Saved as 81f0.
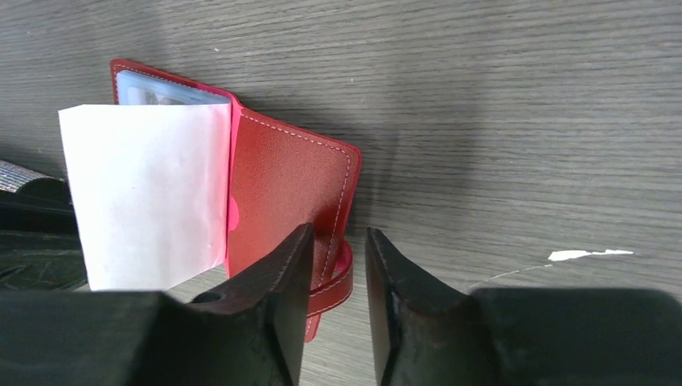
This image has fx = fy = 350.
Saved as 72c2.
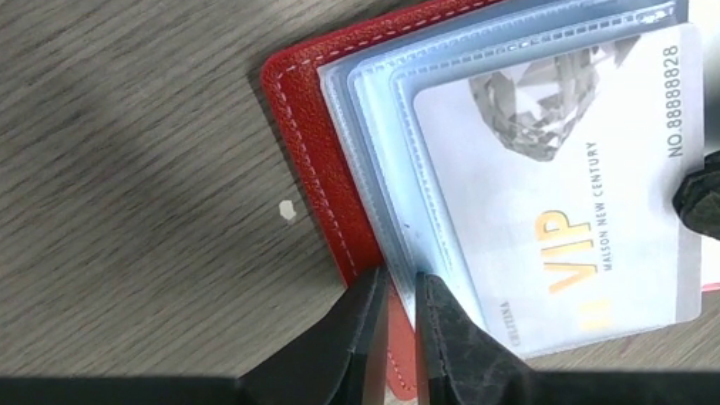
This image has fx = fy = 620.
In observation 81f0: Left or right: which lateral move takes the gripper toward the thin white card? Left
